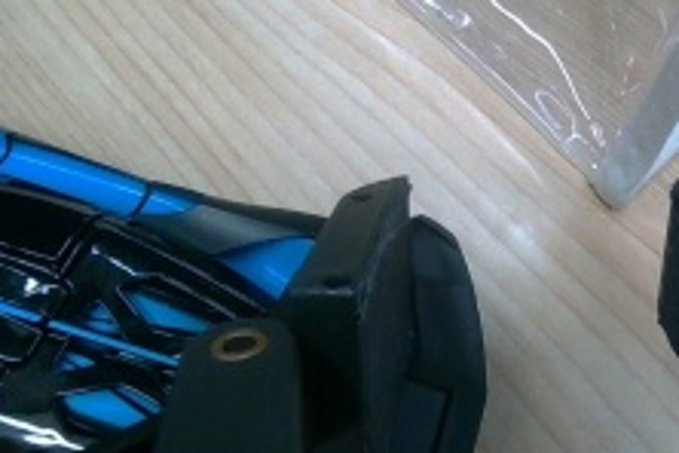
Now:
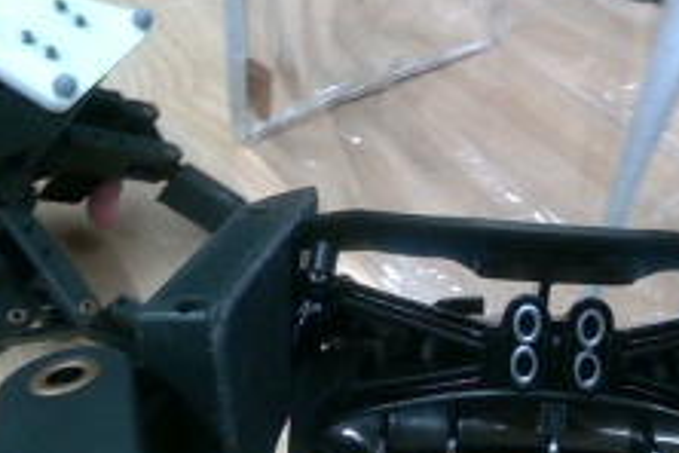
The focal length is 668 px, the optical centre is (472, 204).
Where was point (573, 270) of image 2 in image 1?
moved
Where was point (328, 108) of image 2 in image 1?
out of view
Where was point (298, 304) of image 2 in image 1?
on the gripper
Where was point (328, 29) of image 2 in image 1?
out of view
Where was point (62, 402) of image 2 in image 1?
on the gripper
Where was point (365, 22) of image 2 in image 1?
out of view
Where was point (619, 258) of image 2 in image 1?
moved
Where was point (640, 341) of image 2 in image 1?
on the gripper
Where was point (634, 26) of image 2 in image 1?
out of view
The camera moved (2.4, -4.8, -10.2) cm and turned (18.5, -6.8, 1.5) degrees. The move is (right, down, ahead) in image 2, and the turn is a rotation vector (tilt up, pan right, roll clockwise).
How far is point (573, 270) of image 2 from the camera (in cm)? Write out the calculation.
Match in image 1: it moved, so can't triangulate
Depth ≈ 9.1 cm
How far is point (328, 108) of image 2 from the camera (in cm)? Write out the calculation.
Match in image 1: out of view, so can't triangulate
Depth ≈ 41.0 cm
